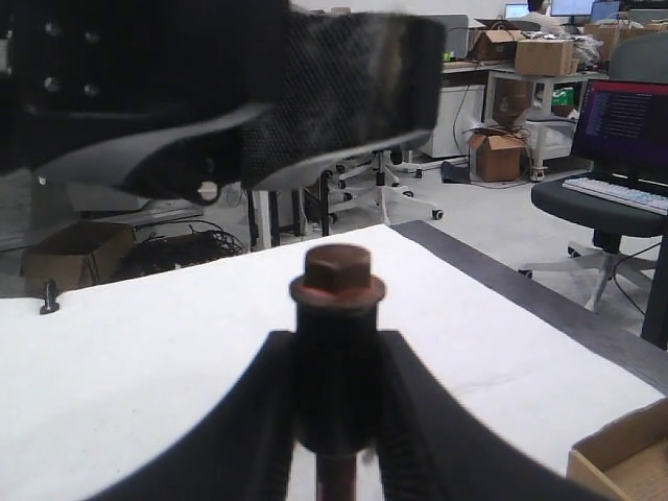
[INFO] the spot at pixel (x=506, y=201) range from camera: 3140 millimetres
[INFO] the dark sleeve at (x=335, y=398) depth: 106 millimetres
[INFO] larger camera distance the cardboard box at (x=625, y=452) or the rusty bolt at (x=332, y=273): the cardboard box
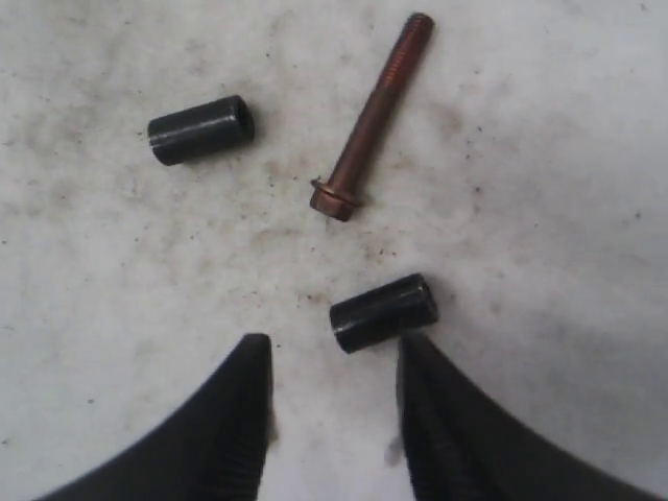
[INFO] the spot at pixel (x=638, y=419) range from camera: 168 millimetres
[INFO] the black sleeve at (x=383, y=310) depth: 170 millimetres
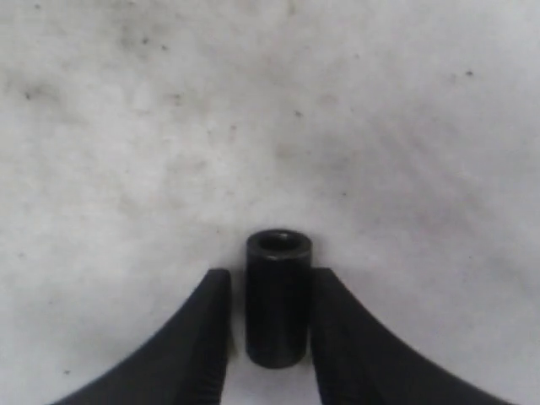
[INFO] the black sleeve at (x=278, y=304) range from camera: 108 millimetres
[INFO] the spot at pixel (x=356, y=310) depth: 91 millimetres
